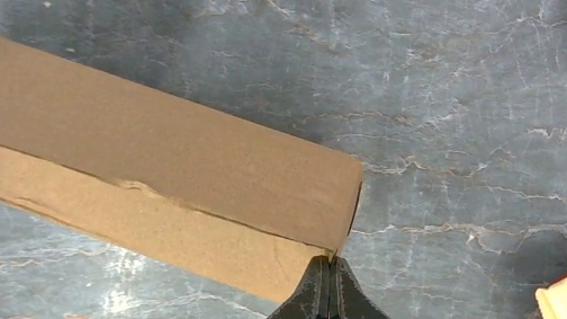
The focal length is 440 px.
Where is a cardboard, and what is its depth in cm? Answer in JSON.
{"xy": [219, 196], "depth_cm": 14.1}
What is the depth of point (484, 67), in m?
0.267
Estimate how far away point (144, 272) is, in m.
0.271
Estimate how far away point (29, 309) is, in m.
0.269
